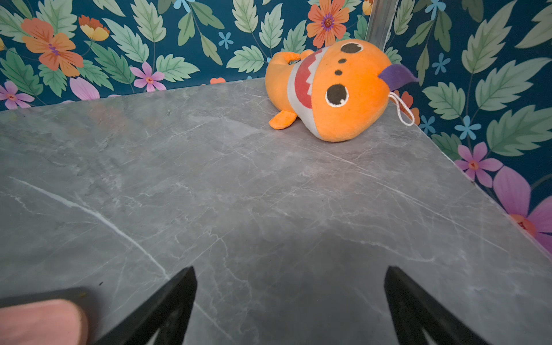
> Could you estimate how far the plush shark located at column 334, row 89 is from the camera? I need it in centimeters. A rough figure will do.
approximately 21 cm
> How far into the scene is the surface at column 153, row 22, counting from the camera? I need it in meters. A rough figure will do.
approximately 0.33 m
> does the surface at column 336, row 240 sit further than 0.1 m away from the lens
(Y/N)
Y
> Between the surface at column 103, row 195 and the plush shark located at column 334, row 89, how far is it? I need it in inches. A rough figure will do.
approximately 11 in
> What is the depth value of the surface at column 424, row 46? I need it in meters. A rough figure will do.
approximately 0.33 m
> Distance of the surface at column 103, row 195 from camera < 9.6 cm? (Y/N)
N
